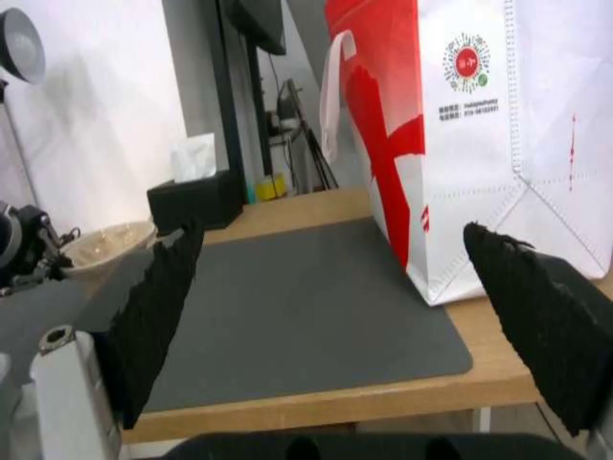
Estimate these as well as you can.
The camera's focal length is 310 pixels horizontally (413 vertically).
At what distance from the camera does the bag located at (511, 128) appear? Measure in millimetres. Around 316 mm.
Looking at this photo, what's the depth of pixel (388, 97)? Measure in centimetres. Around 34.6 cm.
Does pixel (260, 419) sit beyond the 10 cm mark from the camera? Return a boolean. True
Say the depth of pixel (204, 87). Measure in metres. Around 1.050 m.
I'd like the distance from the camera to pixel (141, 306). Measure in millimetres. Around 83 mm.
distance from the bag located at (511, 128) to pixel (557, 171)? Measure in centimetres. Around 6.1 cm.
